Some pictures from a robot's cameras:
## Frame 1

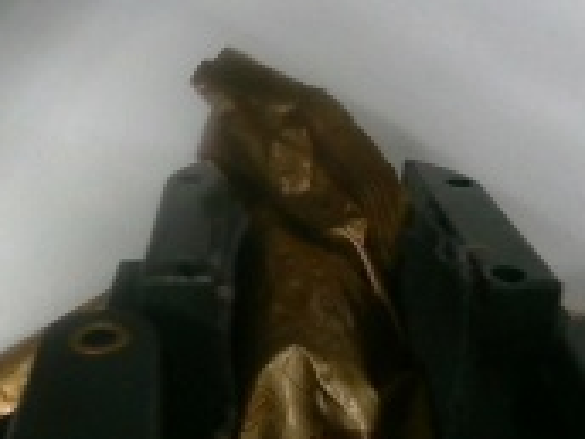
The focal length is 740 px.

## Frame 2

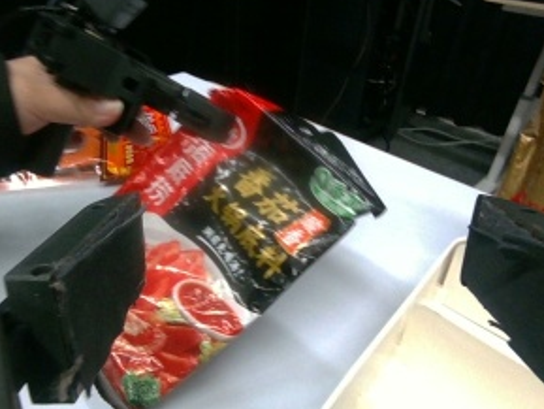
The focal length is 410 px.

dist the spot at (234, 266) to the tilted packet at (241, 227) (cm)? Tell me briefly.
approx 2.5 cm
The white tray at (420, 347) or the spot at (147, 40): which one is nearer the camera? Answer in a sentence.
It looks like the white tray at (420, 347) is nearer.
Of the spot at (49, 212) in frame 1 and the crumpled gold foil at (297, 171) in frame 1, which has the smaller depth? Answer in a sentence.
The crumpled gold foil at (297, 171) in frame 1 is in front.
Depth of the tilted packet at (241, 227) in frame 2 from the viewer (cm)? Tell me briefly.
Roughly 25.4 cm.
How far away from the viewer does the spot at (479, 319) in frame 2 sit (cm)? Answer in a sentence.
It's 31.4 cm away.
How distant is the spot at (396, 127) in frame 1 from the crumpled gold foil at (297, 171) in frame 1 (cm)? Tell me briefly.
3.5 cm
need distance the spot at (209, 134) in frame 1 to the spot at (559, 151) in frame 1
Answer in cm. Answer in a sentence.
I'd say 5.6 cm.
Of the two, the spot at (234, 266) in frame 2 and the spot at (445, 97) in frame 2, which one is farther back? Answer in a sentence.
The spot at (445, 97) in frame 2 sits farther back.
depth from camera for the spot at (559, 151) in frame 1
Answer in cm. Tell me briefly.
12.0 cm or so.
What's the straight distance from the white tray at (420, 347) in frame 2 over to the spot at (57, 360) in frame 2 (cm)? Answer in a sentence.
I get 25.0 cm.
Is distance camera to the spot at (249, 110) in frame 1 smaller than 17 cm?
Yes.
